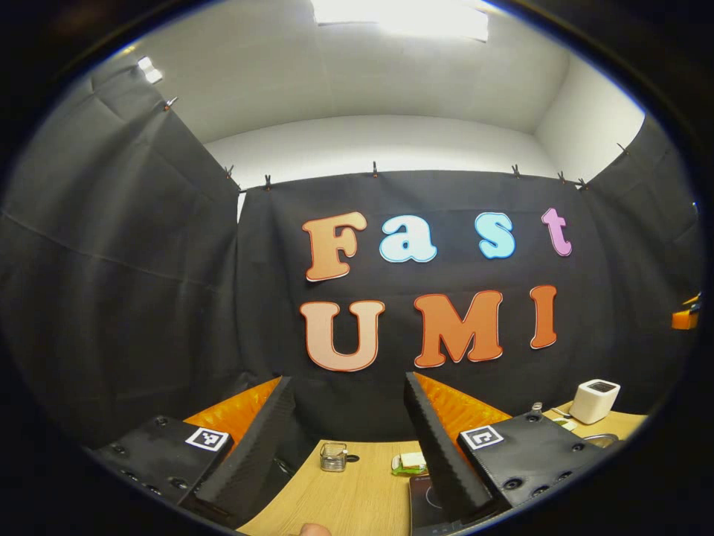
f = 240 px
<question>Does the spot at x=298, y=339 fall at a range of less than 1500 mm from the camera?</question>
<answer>yes</answer>
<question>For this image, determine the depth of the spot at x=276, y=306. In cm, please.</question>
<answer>Estimated at 93.2 cm.</answer>
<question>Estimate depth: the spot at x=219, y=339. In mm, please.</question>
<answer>723 mm.</answer>
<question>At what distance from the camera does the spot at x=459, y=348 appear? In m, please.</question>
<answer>It's about 0.762 m away.</answer>
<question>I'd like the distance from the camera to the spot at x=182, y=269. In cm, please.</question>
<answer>61.0 cm or so.</answer>
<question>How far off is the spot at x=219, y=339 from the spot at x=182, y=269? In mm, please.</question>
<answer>315 mm</answer>
